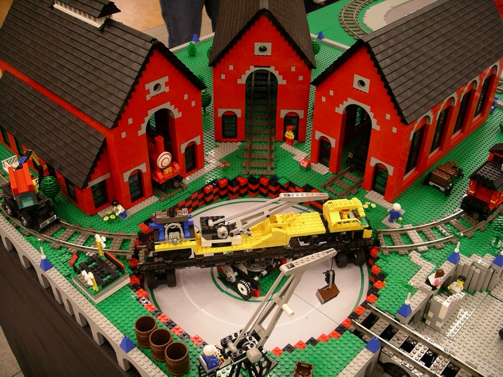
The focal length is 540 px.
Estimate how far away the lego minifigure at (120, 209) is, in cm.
95.1
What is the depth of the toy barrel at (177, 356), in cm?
71.5
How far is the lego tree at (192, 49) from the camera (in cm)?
149.2
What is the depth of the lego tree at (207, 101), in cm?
124.2
